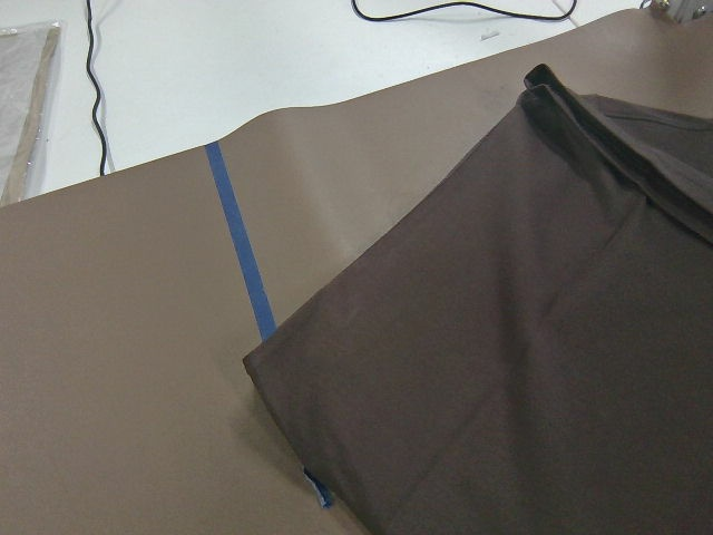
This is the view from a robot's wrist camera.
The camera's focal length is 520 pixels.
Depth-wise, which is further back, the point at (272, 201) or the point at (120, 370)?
Farther: the point at (272, 201)
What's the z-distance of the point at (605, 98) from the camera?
Estimated at 37.5 centimetres.
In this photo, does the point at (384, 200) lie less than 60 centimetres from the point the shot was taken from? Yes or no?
Yes
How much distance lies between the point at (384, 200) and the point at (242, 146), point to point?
About 11.3 centimetres, straight-line.
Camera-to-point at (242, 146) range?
The point at (242, 146) sits about 37.3 centimetres away.
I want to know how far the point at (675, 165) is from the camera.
Somewhere near 34.2 centimetres.
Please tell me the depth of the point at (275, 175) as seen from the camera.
35.8 centimetres.
